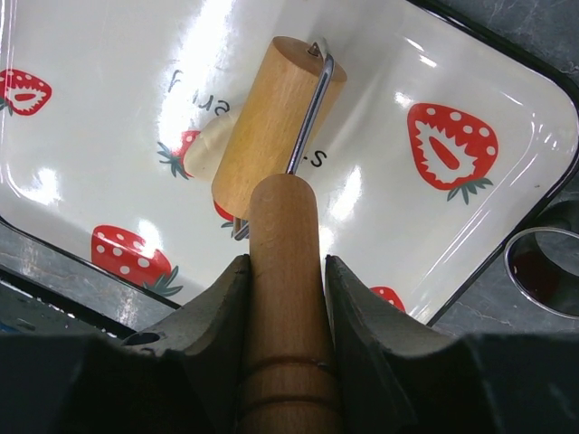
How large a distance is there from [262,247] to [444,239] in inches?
6.48

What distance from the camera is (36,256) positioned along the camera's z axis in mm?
339

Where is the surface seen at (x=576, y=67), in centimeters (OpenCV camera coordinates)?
(15.1, -7.9, 20.1)

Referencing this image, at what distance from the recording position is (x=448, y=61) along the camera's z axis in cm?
20.6

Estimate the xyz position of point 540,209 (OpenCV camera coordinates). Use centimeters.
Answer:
(14.6, -0.4, 22.3)

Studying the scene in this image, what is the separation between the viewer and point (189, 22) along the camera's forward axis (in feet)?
0.735

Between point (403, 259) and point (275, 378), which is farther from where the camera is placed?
point (403, 259)

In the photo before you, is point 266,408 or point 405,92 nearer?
point 266,408

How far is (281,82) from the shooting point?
18.3 centimetres

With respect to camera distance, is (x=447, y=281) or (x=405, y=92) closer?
(x=405, y=92)

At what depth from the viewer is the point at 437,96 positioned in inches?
8.53

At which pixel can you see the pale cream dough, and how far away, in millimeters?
[205,154], 247 millimeters

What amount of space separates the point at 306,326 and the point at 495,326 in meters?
0.237

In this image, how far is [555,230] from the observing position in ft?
0.652

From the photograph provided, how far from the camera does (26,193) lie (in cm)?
30.4

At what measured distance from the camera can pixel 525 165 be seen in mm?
222

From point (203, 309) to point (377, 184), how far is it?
179 millimetres

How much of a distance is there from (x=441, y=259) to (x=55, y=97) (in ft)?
0.924

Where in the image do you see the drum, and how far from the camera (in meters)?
(270, 118), 0.193 meters
